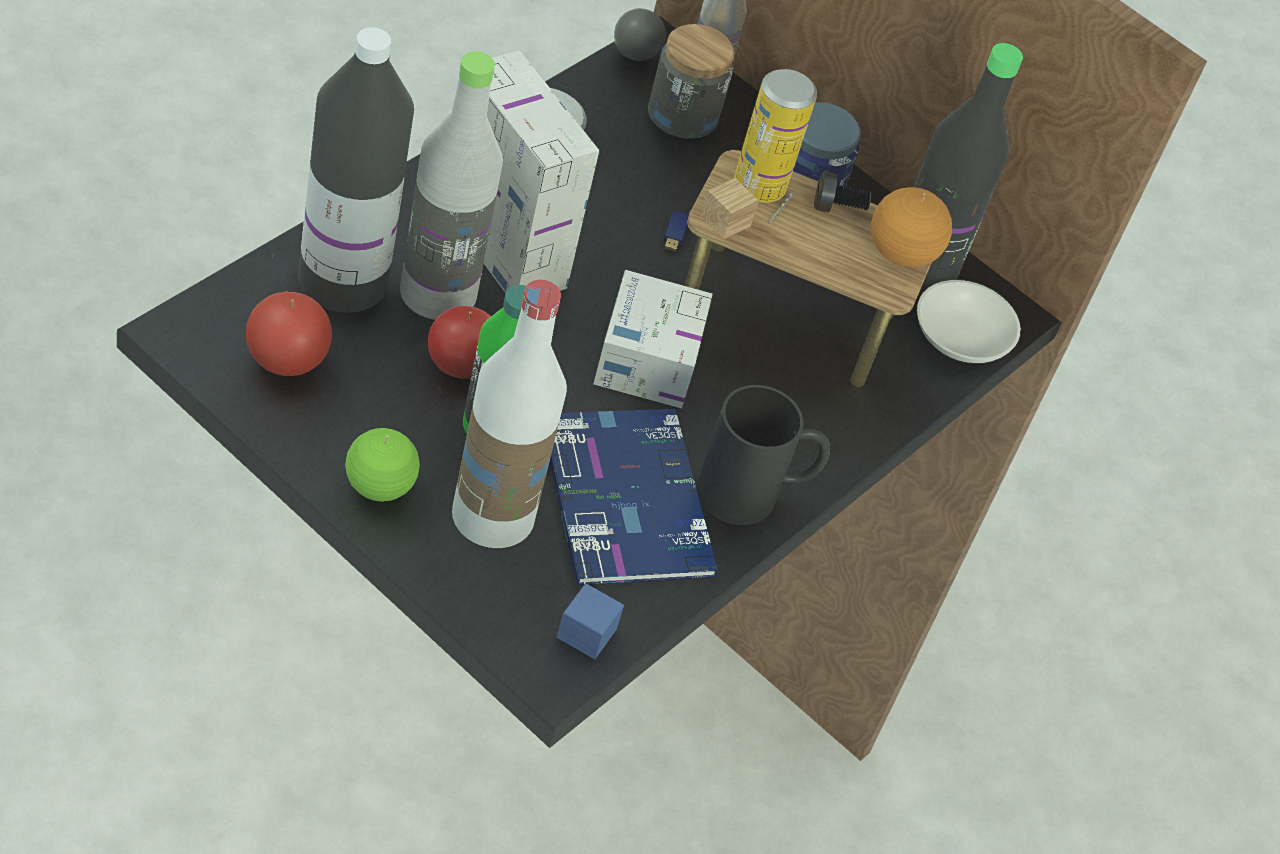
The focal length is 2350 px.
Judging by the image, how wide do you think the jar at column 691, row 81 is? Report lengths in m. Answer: about 0.08 metres
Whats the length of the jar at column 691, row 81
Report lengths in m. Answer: about 0.12 metres
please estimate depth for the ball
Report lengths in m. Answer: about 2.53 metres
